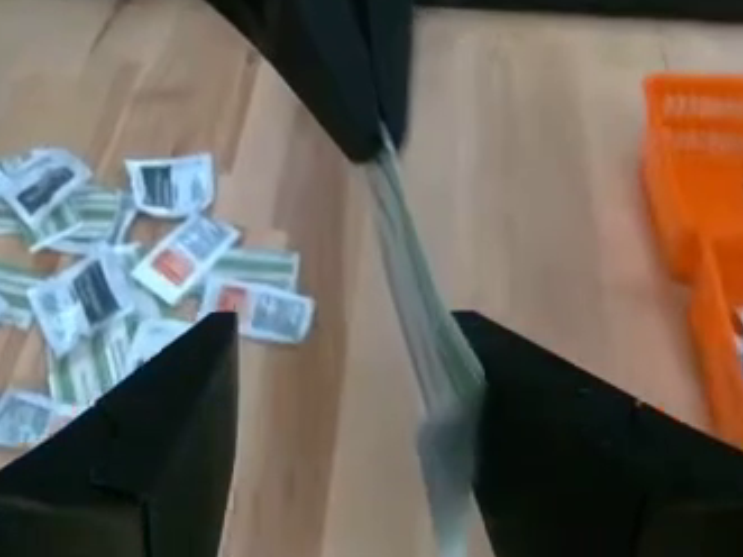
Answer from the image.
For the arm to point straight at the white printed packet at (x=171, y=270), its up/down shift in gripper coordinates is 12.3 centimetres down.
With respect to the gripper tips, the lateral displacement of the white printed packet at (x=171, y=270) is 7.5 centimetres to the left.
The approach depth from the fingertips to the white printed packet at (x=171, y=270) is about 28.3 centimetres.
